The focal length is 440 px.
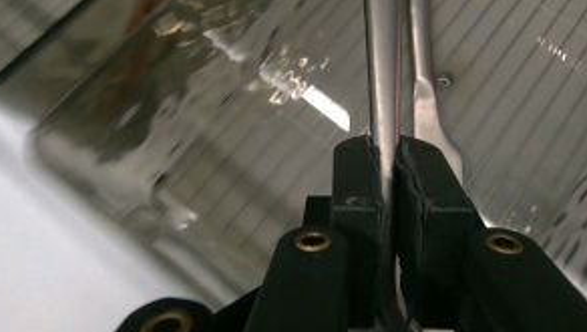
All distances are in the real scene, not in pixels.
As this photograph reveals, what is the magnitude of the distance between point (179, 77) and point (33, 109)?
0.070 metres

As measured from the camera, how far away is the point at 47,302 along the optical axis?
0.193 m

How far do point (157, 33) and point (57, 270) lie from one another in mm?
116

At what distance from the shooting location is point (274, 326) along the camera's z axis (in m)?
0.055

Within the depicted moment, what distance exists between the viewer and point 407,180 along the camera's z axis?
84mm

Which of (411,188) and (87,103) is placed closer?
(411,188)

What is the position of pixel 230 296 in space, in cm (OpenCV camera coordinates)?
(-2.5, 5.3, 18.5)

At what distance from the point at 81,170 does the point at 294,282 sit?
17.2 centimetres

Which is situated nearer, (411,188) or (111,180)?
(411,188)

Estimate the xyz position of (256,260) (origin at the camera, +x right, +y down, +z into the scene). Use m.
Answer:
(-0.015, 0.039, 0.188)

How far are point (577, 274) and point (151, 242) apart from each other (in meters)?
0.165

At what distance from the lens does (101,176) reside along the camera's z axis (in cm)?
20.5

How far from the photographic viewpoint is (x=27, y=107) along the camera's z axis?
21.7cm

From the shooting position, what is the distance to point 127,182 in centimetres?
20.3

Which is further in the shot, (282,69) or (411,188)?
(282,69)

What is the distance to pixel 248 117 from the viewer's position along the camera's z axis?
0.204m

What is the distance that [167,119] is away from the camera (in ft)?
0.682
